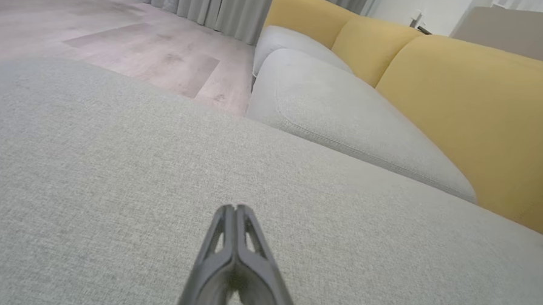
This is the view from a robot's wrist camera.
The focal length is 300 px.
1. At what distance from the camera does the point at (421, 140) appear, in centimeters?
Maybe 87.9 cm.
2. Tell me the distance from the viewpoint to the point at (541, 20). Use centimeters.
Approximately 129.9 cm.
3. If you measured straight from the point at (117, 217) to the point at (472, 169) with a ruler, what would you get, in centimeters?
approx 95.9 cm
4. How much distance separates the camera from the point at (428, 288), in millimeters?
Somewhere near 248 mm.
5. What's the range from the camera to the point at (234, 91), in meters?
I'd say 1.796 m.
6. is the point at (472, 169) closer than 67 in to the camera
yes
